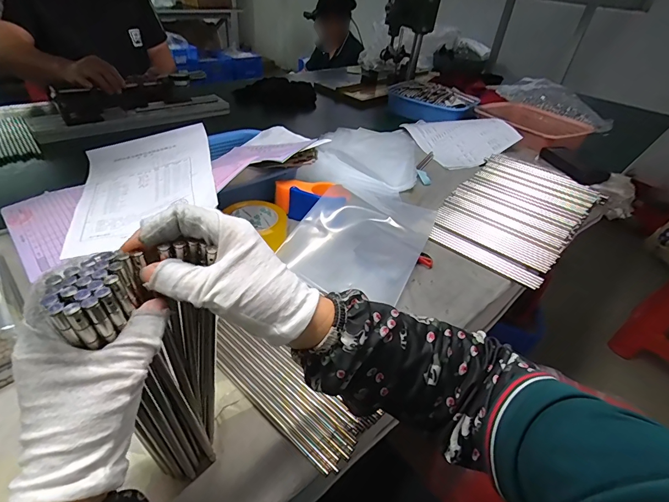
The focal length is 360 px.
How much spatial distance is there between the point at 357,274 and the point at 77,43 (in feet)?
3.971

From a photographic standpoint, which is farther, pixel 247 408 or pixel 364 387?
pixel 247 408

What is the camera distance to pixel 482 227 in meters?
0.697

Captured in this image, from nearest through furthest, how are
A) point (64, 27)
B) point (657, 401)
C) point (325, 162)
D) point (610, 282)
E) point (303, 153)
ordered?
1. point (303, 153)
2. point (325, 162)
3. point (64, 27)
4. point (657, 401)
5. point (610, 282)

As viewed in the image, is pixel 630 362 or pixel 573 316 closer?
pixel 630 362

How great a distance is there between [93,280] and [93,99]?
0.918 meters

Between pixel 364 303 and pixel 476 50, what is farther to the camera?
pixel 476 50

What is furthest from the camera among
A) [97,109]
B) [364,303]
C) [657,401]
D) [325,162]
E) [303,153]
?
[657,401]

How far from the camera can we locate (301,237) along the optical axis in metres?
0.583

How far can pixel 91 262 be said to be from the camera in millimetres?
215

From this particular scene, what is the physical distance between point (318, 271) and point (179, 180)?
26.6 cm

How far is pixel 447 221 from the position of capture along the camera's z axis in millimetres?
707

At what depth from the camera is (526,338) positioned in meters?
1.434

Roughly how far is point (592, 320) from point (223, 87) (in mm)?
1688

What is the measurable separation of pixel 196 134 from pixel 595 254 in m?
1.629

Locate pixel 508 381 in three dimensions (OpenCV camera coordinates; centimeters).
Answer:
(13.0, 9.8, 27.2)

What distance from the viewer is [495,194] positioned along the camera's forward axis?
77.5cm

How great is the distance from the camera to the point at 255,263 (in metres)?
0.234

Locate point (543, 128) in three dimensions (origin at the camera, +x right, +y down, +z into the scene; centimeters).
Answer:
(63.5, -37.1, 110.1)

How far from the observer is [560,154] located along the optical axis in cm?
87.2

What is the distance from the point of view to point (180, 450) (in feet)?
1.092

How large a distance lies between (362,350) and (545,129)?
3.742ft

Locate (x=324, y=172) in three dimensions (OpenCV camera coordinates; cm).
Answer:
(-2.2, -16.7, 77.0)
